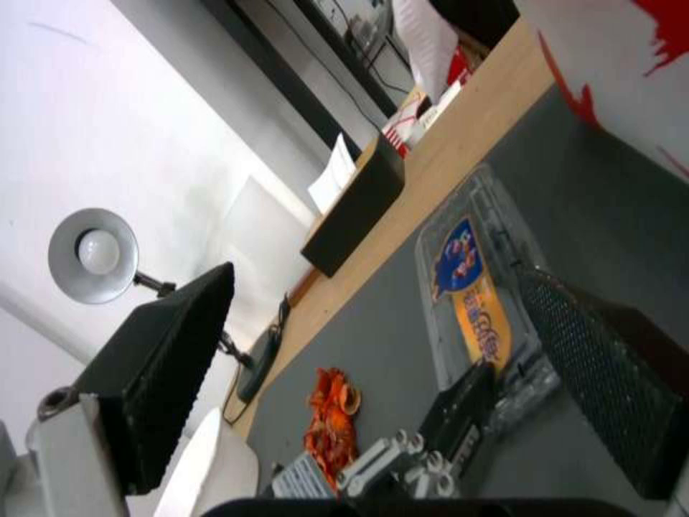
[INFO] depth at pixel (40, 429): 0.061 m
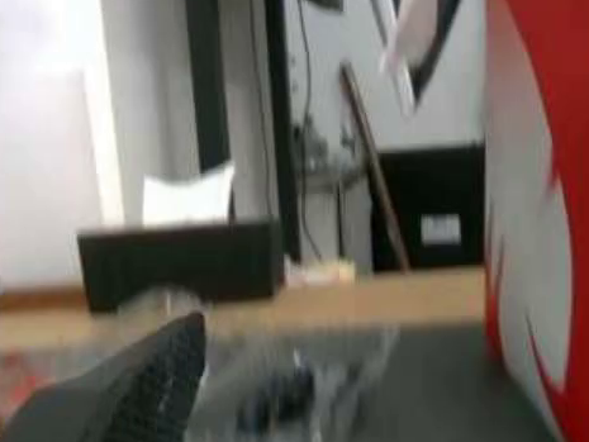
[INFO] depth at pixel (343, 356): 0.526 m
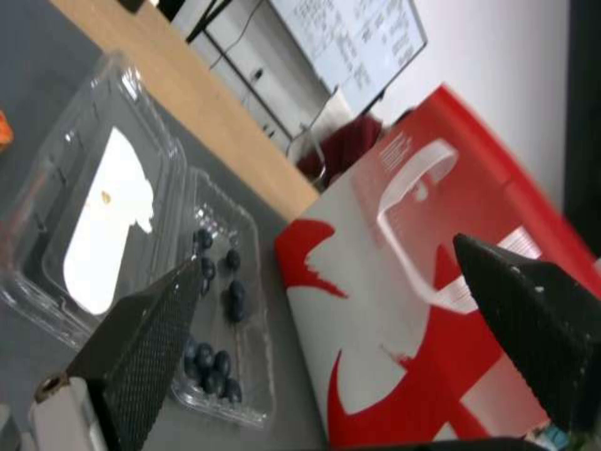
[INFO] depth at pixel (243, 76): 2.627 m
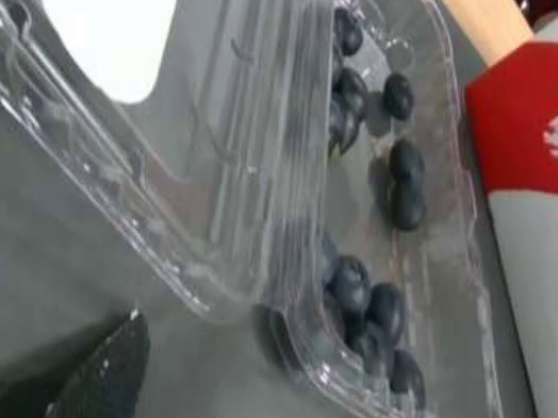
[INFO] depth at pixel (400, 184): 0.232 m
